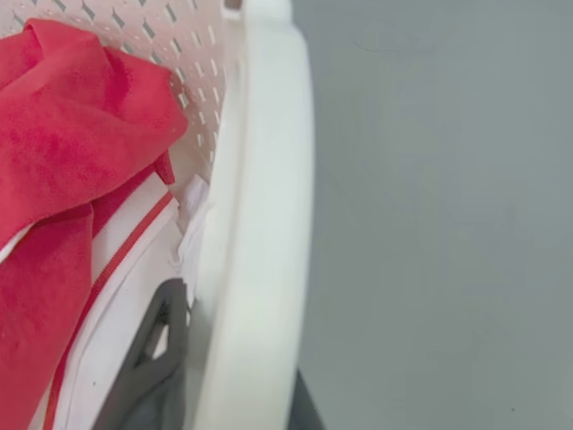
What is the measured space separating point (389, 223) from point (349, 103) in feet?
0.185

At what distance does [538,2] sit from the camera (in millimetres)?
242

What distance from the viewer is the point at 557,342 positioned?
218mm

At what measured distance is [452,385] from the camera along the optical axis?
21.5 centimetres

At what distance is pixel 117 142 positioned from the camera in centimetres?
14.6

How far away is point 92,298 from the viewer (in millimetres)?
157

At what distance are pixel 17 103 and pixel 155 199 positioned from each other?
0.056m

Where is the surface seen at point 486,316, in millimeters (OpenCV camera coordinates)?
(79, 41, 220)

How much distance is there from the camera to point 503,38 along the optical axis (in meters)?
0.239

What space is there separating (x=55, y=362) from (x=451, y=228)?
0.164m

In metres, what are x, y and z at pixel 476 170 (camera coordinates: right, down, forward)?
(0.079, -0.019, 0.229)

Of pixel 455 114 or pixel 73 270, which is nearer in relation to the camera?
pixel 73 270

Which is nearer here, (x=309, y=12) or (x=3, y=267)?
(x=3, y=267)

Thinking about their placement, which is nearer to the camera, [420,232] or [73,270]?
[73,270]

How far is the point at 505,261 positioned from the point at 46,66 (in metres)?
0.190

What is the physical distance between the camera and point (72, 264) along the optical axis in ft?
0.492

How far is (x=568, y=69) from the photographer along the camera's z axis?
0.237 m

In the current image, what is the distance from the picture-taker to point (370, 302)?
0.220 meters

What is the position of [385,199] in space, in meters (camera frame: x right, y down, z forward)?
(0.042, -0.007, 0.228)

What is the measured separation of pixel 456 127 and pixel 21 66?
0.582 ft

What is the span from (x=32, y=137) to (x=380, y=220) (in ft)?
0.481
